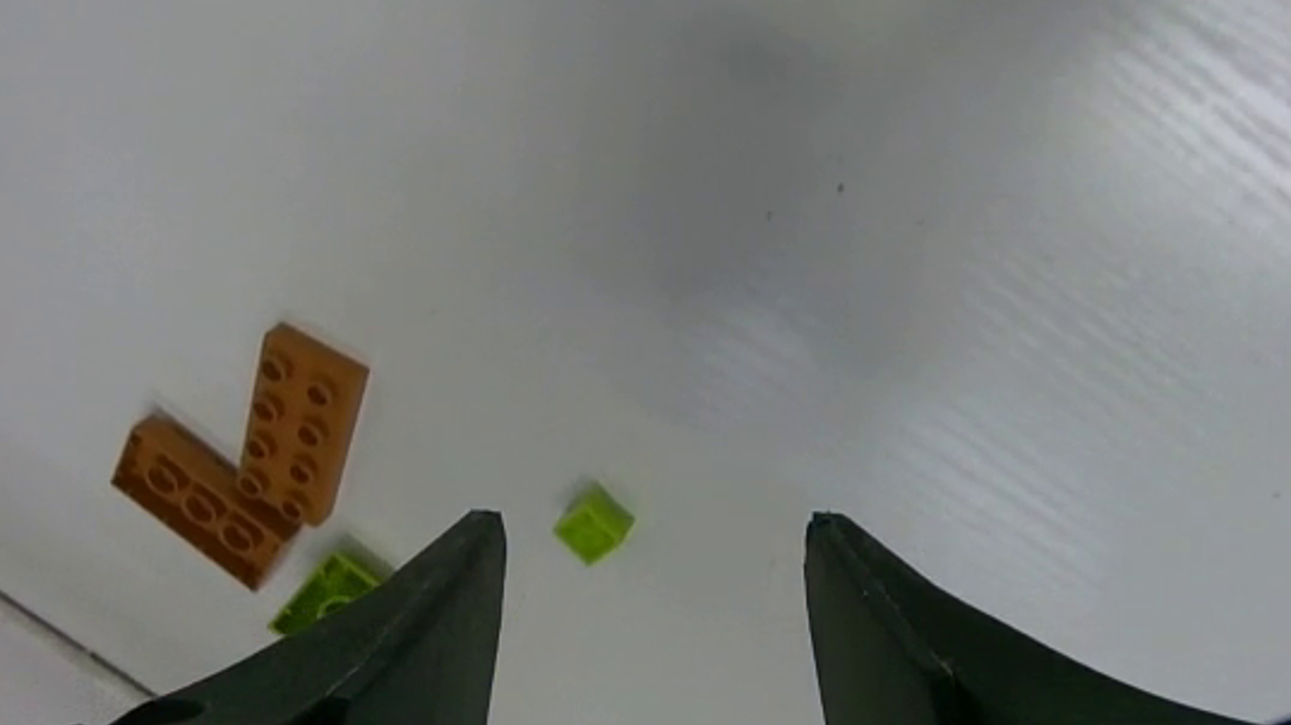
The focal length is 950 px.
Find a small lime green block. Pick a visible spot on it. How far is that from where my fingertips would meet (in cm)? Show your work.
Where the fingertips would meet: pixel (652, 533), depth ≈ 14.9 cm
Small lime green block: pixel (596, 526), depth ≈ 27.7 cm
Forward = object depth − fingertip depth = 27.7 − 14.9 = 12.8 cm
Right of the fingertips ≈ -1.9 cm
Down from the fingertips ≈ 1.7 cm
Total distance = √(forward² + right² + down²) = √(12.8² + (-1.9)² + 1.7²) = 13.1 cm
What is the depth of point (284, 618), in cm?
31.1
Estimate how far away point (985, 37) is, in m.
0.199
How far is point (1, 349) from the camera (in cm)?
33.0
